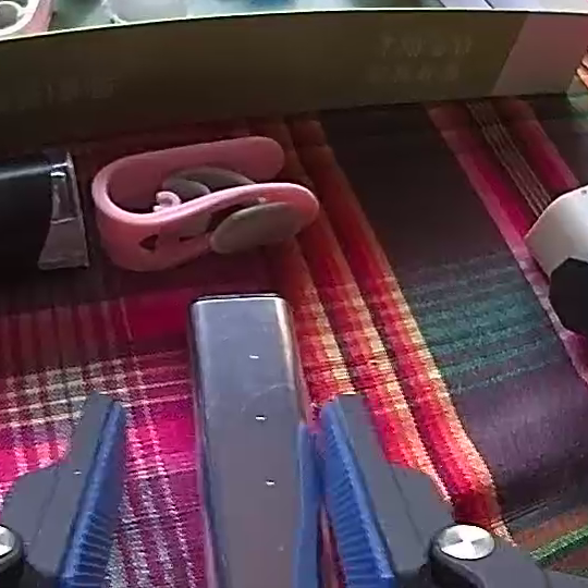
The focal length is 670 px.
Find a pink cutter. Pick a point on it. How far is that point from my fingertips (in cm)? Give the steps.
Where the fingertips would meet: pixel (218, 416), depth ≈ 13.1 cm
Pink cutter: pixel (175, 206), depth ≈ 14.3 cm
Ahead = object depth − fingertip depth = 14.3 − 13.1 = 1.2 cm
Right of the fingertips ≈ -0.9 cm
Down from the fingertips ≈ -4.2 cm
Total distance = √(ahead² + right² + down²) = √(1.2² + (-0.9)² + (-4.2)²) = 4.5 cm
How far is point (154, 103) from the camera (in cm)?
17.1
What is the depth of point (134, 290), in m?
0.150
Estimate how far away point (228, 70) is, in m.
0.169
